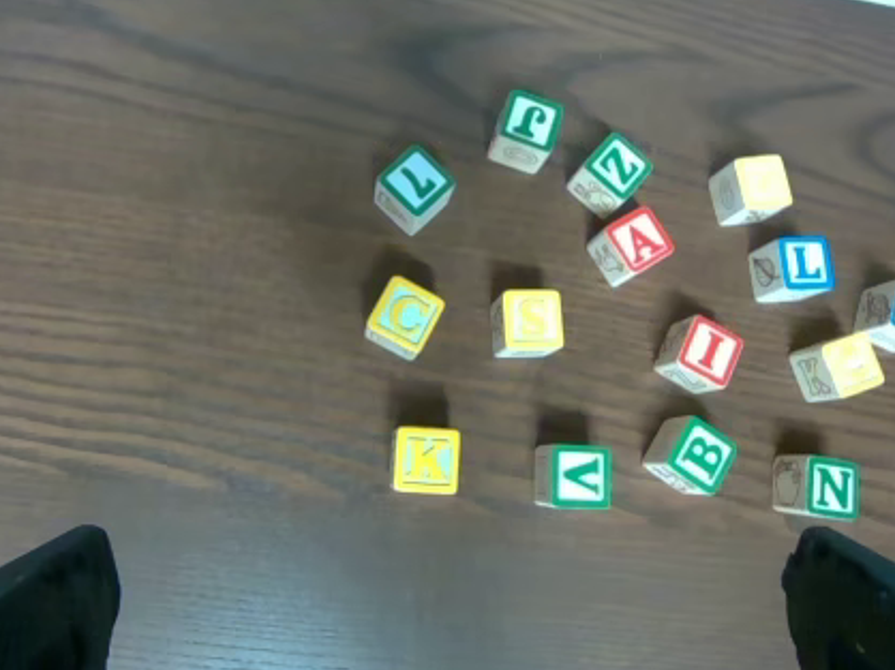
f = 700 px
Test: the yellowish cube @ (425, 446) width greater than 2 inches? No
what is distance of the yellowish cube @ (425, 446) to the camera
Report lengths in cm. About 33.0 centimeters
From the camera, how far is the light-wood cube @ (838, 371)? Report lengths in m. About 0.372 meters
